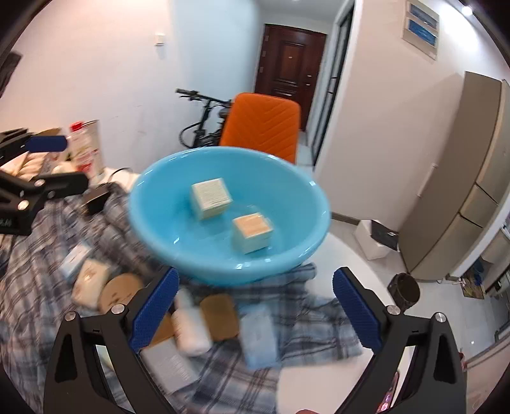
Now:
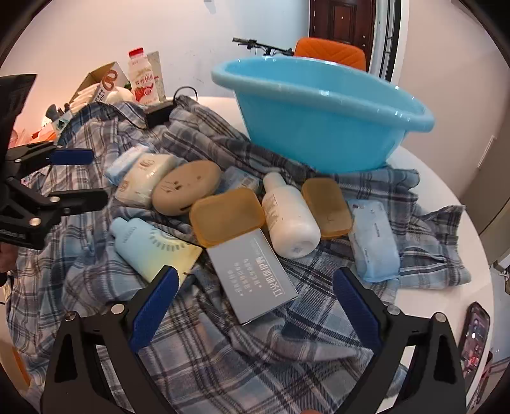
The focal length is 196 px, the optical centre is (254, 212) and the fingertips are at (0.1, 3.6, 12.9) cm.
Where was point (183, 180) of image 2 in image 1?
[119, 293]
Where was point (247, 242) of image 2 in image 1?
[165, 347]
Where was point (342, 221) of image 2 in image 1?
[231, 329]
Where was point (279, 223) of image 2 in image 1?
[182, 338]
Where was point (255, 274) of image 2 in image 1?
[172, 367]
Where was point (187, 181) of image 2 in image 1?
[122, 295]
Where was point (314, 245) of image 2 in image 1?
[208, 349]
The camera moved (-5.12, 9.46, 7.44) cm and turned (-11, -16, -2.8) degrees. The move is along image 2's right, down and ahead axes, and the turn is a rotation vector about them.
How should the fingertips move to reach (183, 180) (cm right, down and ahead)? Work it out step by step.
Same point in image 1: (119, 293)
Lens distortion: too large to triangulate
Estimated depth ≈ 19.7 cm
Right of the camera ≈ -7.5 cm
Down from the camera ≈ -3.5 cm
Offset = (right, down, depth) - fingertips = (-7.5, -3.5, 19.7) - (0.1, 3.6, 12.9) = (-7.6, -7.1, 6.8) cm
Between the fingers? no
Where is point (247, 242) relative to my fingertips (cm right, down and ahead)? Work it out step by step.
Same point in image 1: (165, 347)
Lens distortion: too large to triangulate
Estimated depth ≈ 15.0 cm
Right of the camera = (x - centre x) × depth / focal length = (247 - 254) × 15.0 / 196 = -0.5 cm
Down from the camera = (y - centre y) × depth / focal length = (242 - 212) × 15.0 / 196 = 2.3 cm
Offset = (right, down, depth) - fingertips = (-0.5, 2.3, 15.0) - (0.1, 3.6, 12.9) = (-0.6, -1.3, 2.1) cm
Between the fingers? no
